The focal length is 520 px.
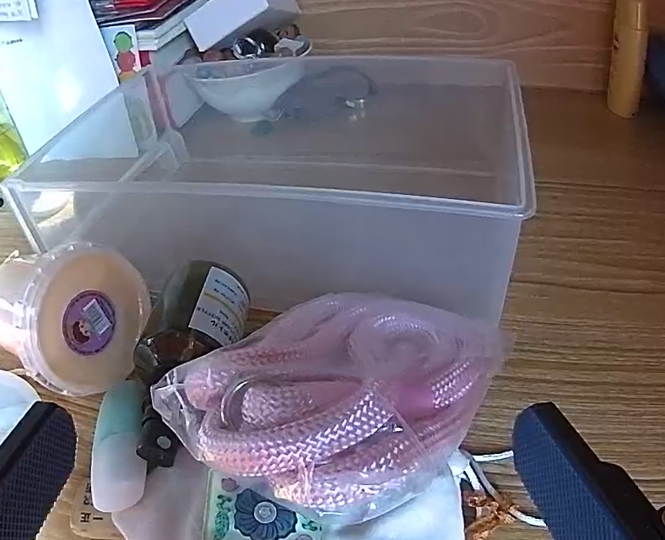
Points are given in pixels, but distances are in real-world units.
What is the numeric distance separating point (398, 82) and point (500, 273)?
16.4cm

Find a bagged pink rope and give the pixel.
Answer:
(343, 386)

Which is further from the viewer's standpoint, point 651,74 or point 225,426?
point 651,74

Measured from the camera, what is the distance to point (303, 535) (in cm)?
13.4

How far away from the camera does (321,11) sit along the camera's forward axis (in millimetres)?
420

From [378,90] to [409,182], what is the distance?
0.203 feet

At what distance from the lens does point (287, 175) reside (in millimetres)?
345

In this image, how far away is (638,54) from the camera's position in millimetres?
326

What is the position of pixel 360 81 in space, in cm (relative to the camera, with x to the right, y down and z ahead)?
(1.9, -11.9, 31.7)

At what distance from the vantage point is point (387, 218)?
19.2 cm

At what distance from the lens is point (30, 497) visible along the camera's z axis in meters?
0.08

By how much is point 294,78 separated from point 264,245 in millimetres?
159

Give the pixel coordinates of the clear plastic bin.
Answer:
[301, 201]

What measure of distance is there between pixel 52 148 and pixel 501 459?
0.910 ft

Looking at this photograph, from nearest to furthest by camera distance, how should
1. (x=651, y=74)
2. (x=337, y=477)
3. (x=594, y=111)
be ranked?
1. (x=337, y=477)
2. (x=651, y=74)
3. (x=594, y=111)

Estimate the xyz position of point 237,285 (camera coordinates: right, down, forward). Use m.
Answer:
(-0.041, 0.007, 0.226)

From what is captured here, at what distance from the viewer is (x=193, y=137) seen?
39.0 cm

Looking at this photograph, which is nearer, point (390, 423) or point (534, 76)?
point (390, 423)

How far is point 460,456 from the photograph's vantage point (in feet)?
0.54
